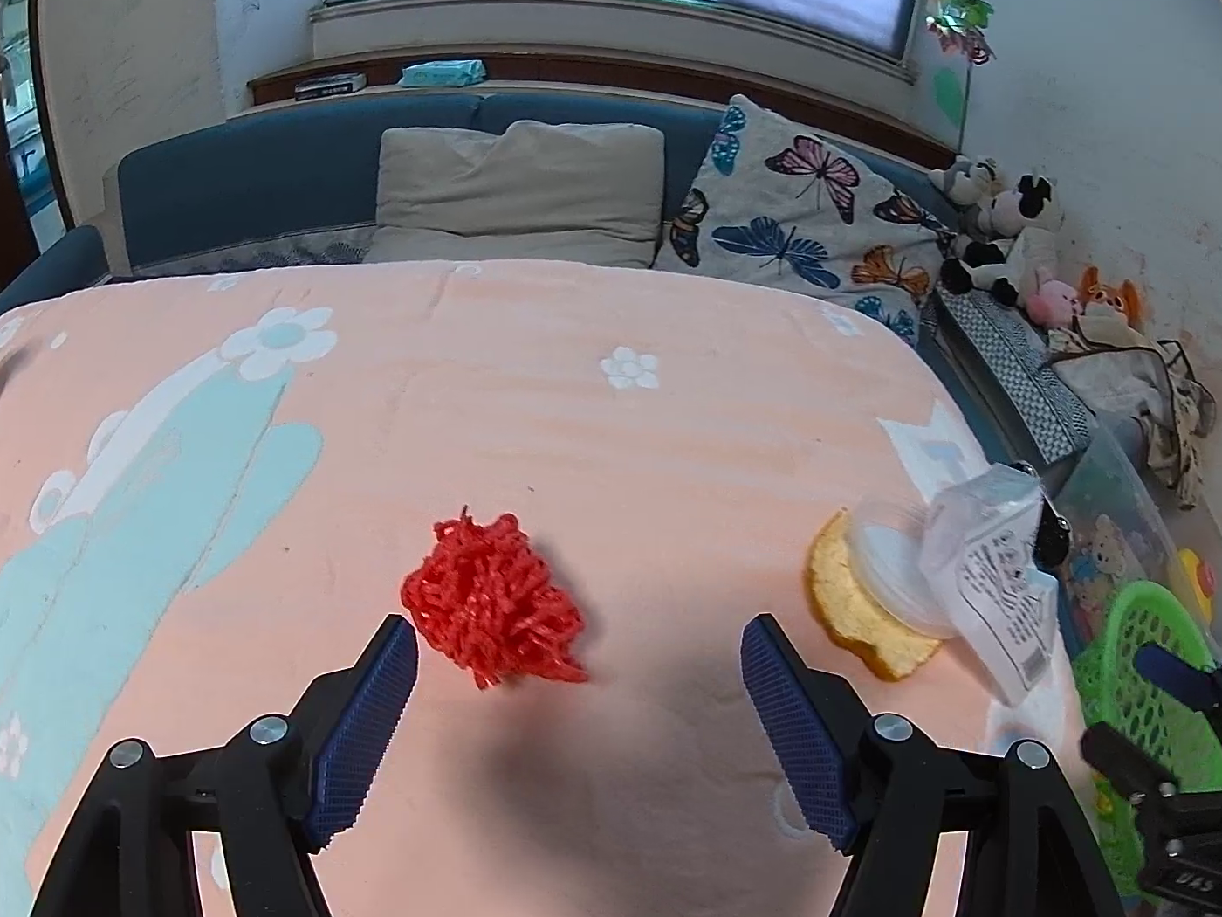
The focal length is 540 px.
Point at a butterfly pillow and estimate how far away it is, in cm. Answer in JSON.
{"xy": [778, 206], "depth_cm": 88.5}
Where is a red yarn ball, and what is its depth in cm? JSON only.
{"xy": [482, 596], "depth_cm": 17.7}
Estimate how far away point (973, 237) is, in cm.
91.5
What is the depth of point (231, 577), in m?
0.22
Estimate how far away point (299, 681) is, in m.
0.20
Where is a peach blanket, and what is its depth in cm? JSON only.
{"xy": [206, 482], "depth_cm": 25.9}
